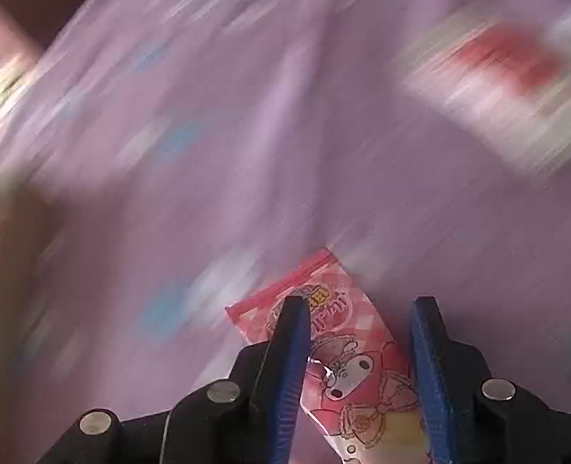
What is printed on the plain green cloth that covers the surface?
The cloth is purple, not plain green.
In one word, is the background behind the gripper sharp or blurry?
Blurry
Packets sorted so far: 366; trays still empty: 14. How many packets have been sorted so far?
366 packets
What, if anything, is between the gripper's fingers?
A flat pink and red item with cartoon drawings on it is between the fingers.
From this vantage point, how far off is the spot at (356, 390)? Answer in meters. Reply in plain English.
0.118 meters, roughly.
